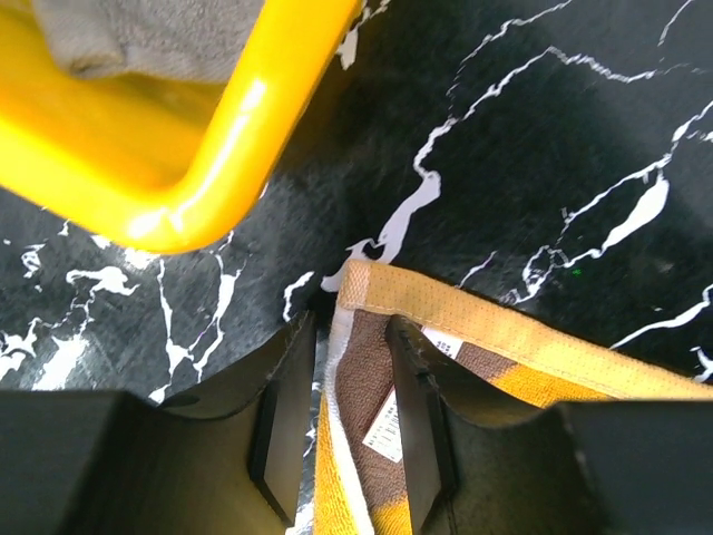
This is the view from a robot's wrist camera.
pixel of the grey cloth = (145,33)
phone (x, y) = Phone not found
